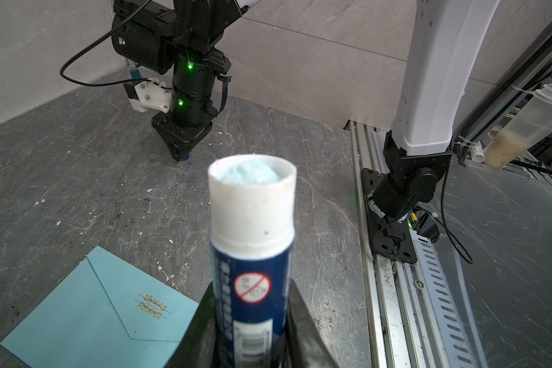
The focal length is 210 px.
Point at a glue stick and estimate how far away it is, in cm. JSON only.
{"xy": [249, 189], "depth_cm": 4.9}
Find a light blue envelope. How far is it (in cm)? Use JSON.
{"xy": [110, 323], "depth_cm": 23.3}
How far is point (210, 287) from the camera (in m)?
0.088
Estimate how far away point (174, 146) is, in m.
0.386
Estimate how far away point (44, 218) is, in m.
0.302
